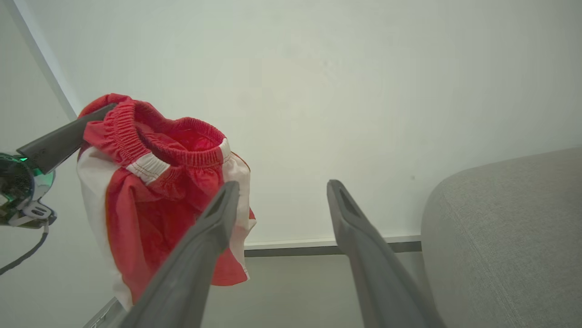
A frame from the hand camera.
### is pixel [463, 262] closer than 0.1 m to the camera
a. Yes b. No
b. No

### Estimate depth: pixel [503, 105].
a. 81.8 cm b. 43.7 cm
b. 43.7 cm

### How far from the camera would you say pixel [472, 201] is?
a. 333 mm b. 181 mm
a. 333 mm

